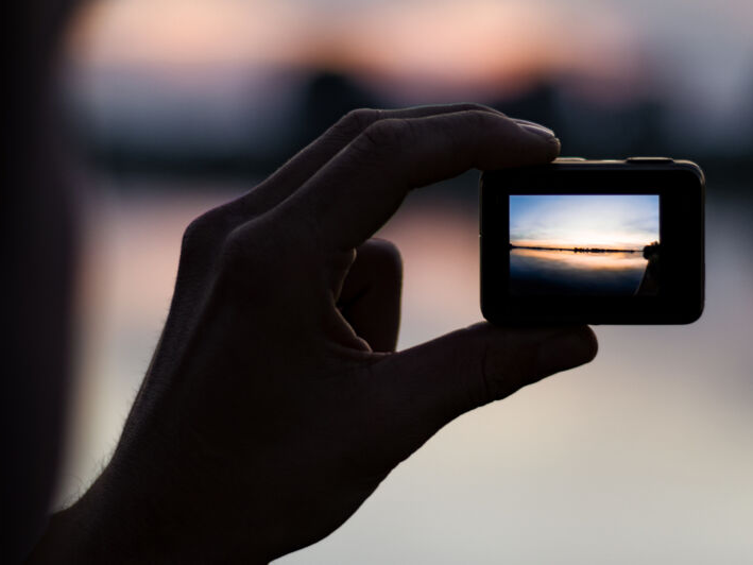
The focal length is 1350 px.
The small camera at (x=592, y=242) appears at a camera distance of 37 cm.
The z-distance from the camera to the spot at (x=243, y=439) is 34 cm.
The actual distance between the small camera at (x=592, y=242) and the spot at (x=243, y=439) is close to 11 cm.
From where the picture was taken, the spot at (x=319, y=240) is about 34 cm away.
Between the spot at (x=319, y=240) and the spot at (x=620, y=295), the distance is 9 cm.
